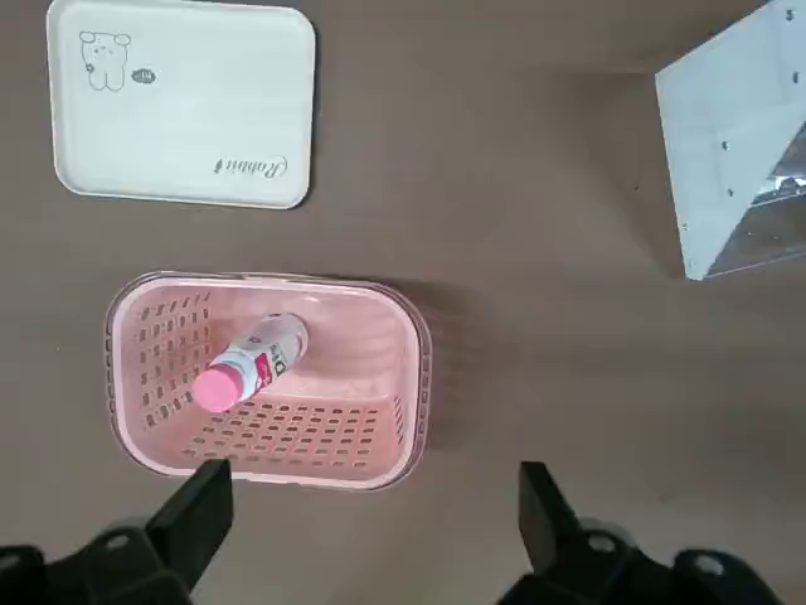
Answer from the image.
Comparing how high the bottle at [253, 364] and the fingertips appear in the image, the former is higher.
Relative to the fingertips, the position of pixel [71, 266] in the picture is higher.
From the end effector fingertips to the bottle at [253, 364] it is 322 mm.
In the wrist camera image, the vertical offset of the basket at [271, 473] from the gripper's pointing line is 147 mm down.
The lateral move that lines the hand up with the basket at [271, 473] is 126 mm to the left.
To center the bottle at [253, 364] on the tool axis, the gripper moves 136 mm to the left and 38 mm down.
